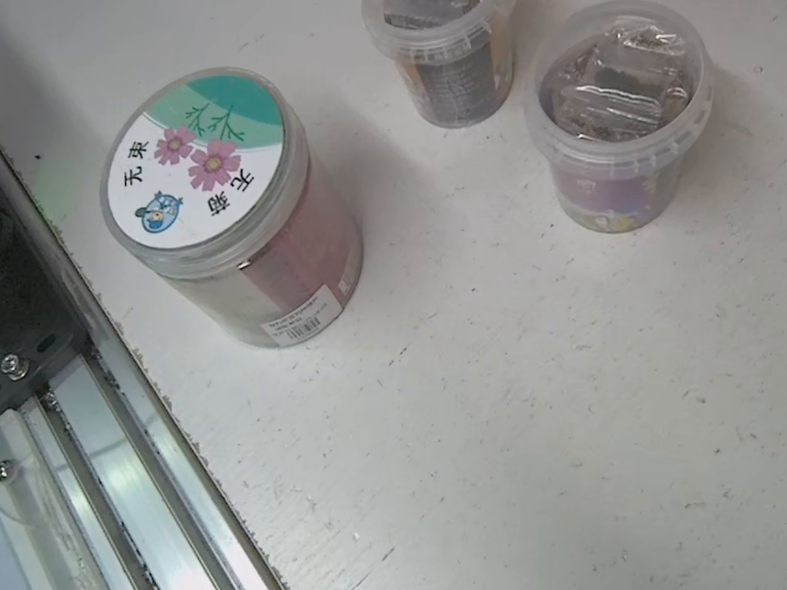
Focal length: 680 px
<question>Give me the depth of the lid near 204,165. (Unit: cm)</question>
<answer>25.3 cm.</answer>
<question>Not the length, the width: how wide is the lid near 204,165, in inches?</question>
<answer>3.0 in.</answer>
